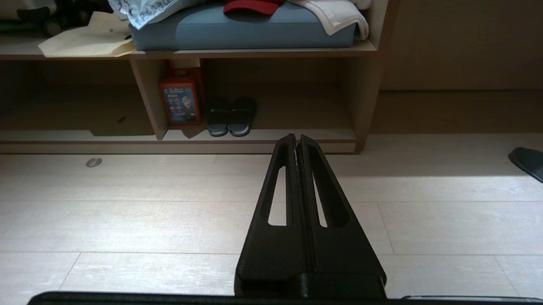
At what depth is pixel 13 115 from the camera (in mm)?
1268

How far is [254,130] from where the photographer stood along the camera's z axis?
114.7cm

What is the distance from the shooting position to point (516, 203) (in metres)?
0.933

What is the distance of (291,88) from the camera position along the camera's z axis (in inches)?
55.72

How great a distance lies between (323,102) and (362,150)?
1.047 ft

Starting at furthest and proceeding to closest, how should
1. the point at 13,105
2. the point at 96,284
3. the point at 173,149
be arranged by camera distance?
the point at 13,105 → the point at 173,149 → the point at 96,284

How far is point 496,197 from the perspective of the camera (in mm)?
953

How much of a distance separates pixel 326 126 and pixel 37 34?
1166 mm

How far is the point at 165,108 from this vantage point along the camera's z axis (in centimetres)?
112.7

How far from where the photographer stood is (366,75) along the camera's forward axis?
3.167 feet

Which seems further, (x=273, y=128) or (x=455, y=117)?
(x=455, y=117)

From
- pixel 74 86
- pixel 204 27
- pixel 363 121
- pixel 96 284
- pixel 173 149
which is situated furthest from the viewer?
pixel 74 86

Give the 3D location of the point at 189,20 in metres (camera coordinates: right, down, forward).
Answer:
(-0.253, -0.417, 0.847)

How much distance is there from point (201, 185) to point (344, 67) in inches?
32.49

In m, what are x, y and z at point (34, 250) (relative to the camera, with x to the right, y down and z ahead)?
(-0.714, 0.288, 0.824)

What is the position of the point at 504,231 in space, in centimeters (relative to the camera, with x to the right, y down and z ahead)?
(72.3, 23.6, 85.0)

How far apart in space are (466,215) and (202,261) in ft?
2.797

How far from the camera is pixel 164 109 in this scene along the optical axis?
112.6cm

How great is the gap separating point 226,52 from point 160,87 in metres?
0.362

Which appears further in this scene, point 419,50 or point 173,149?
point 419,50

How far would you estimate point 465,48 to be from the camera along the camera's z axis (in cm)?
135.8

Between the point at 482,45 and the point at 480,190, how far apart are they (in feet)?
2.681

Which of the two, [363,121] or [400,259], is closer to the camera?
[400,259]
